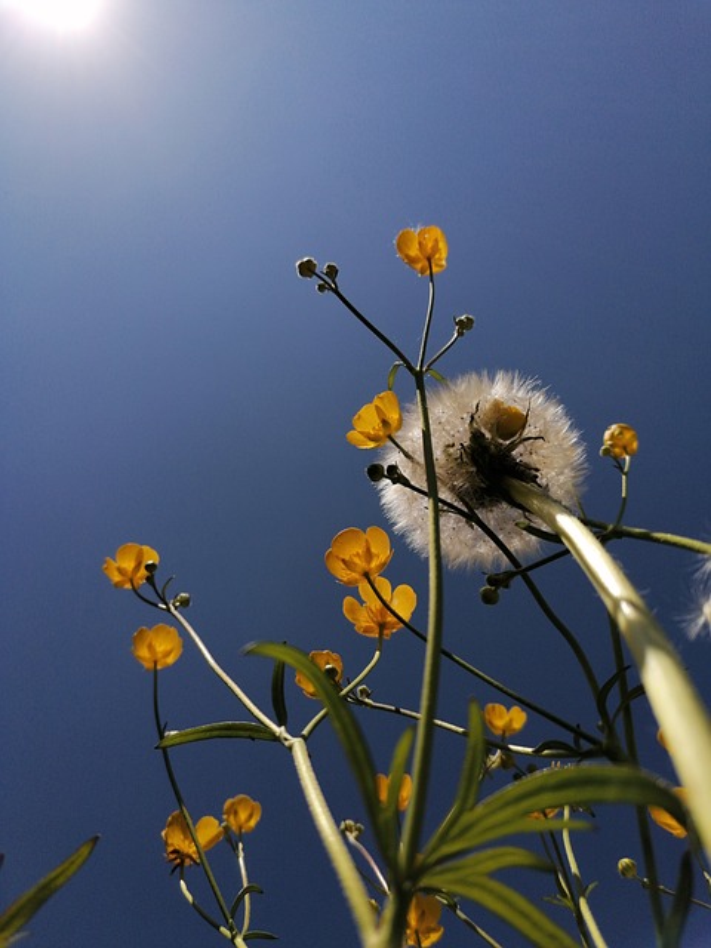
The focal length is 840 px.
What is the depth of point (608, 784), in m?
0.12
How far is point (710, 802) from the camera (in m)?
0.10
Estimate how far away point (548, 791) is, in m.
0.12
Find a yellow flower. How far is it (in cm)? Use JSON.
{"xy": [376, 611], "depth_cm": 22.9}
